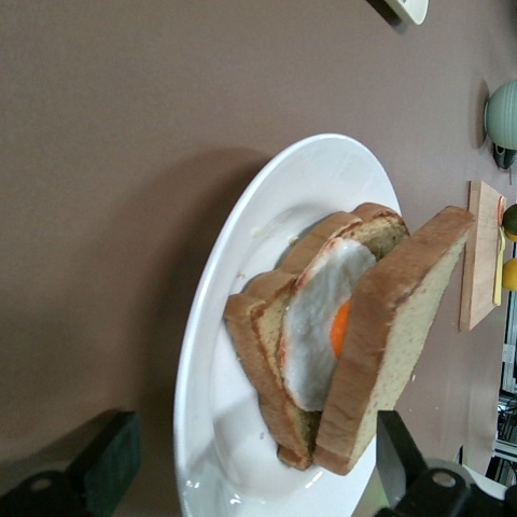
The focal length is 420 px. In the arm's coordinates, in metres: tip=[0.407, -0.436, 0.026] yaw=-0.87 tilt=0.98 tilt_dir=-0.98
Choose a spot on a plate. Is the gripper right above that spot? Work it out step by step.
Plate: pixel (229, 471)
Spot straight below the gripper: (219, 406)
Gap right in the image ≈ 0.002 m
Gap up in the image ≈ -0.032 m
Image right, in the arm's axes = (cos(yaw), sin(yaw)) = (cos(-0.87), sin(-0.87)) = (0.645, -0.764)
Image up, in the arm's axes = (-sin(yaw), cos(yaw)) = (0.764, 0.645)
Move = gap right * image right + gap up * image up = 0.002 * (0.645, -0.764) + (-0.032) * (0.764, 0.645) = (-0.023, -0.022) m
Target = tip + move = (0.407, -0.436) + (-0.023, -0.022) = (0.384, -0.458) m
Length of the move = sqrt((-0.023)^2 + (-0.022)^2) = 0.032 m
Lined up (within 0.02 m)? 0.032 >= 0.02, so no
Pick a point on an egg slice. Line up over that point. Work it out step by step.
Egg slice: pixel (316, 318)
Spot straight below the gripper: (219, 406)
Gap right in the image ≈ 0.046 m
Gap up in the image ≈ 0.029 m
Image right, in the arm's axes = (cos(yaw), sin(yaw)) = (cos(-0.87), sin(-0.87)) = (0.645, -0.764)
Image up, in the arm's axes = (-sin(yaw), cos(yaw)) = (0.764, 0.645)
Move = gap right * image right + gap up * image up = 0.046 * (0.645, -0.764) + 0.029 * (0.764, 0.645) = (0.052, -0.016) m
Target = tip + move = (0.407, -0.436) + (0.052, -0.016) = (0.459, -0.452) m
Length of the move = sqrt(0.052^2 + (-0.016)^2) = 0.054 m
Lined up before the move (within 0.02 m)? 0.054 >= 0.02, so no
